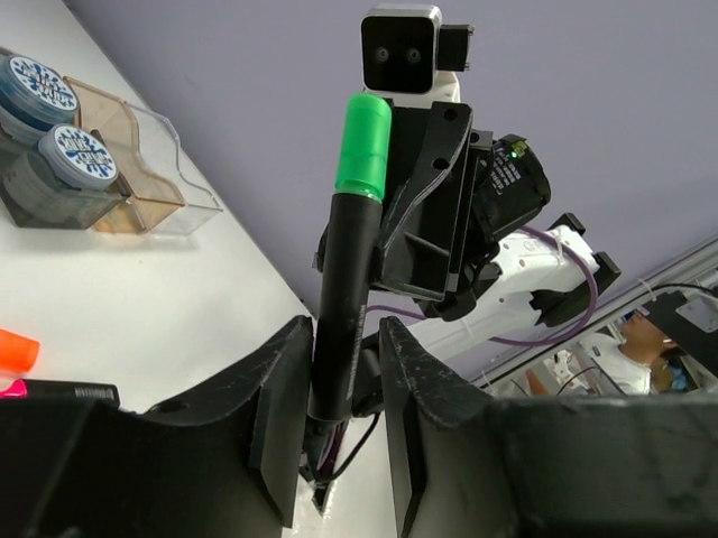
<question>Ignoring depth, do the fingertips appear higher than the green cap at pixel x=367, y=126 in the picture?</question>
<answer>no</answer>
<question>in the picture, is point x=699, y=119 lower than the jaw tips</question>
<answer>no</answer>
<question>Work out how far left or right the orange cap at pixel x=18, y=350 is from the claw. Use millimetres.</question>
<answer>left: 238 mm</answer>
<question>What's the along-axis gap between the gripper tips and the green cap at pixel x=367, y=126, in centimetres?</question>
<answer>5 cm</answer>
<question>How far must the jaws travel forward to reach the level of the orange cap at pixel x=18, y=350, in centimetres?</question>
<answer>7 cm</answer>
